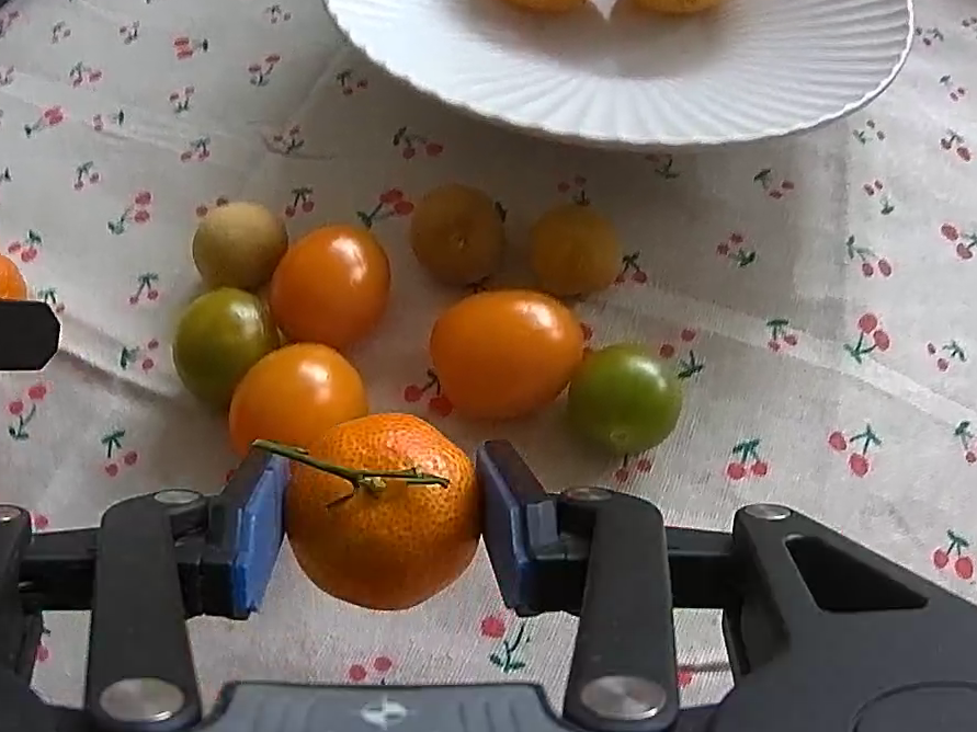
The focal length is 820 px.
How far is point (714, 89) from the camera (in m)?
0.245
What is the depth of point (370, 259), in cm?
21.9
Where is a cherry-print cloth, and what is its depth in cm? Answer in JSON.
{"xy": [968, 321], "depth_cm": 20.5}
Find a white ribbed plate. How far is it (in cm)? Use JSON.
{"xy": [810, 34], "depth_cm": 24.7}
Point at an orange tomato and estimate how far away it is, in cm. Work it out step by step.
Pixel: (506, 351)
Endpoints: (430, 355), (582, 355)
Span in the image = 582 - 430 = 152 px
Real span ≈ 3.8 cm
Depth = focal length * real span / span in the image = 820 * 3.8 / 152 = 20.5 cm
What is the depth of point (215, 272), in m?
0.236
